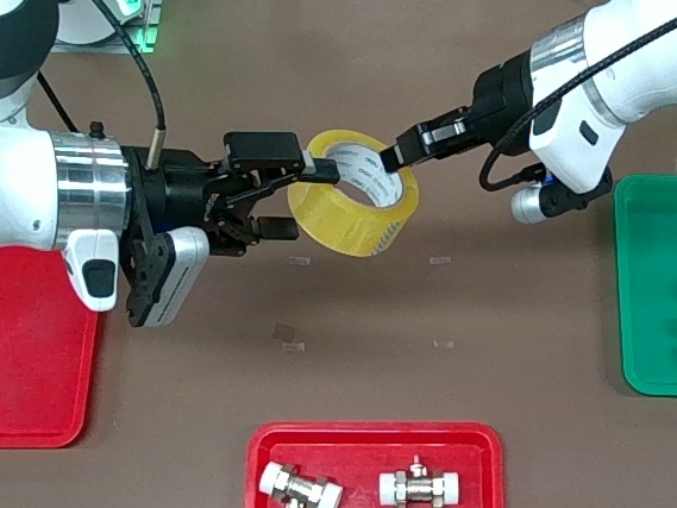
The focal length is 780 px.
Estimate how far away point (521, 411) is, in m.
1.074
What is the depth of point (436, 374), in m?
1.092
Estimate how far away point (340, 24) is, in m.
1.270
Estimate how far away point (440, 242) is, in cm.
115.8
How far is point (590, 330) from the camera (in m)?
1.113
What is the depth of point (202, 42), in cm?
127.4
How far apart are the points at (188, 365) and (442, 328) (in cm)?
36.3
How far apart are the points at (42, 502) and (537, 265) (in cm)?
76.0
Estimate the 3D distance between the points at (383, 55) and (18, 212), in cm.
84.0
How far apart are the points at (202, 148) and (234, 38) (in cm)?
20.7
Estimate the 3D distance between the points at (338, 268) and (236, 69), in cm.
39.0
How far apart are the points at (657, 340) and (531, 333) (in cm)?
17.9
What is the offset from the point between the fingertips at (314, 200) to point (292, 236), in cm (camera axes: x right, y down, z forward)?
-2.4, 2.9, 2.6
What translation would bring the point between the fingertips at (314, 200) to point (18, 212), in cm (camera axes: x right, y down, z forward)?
-18.4, 3.3, -16.6
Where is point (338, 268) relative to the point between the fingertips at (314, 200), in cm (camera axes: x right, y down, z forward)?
-1.4, 3.3, 45.0
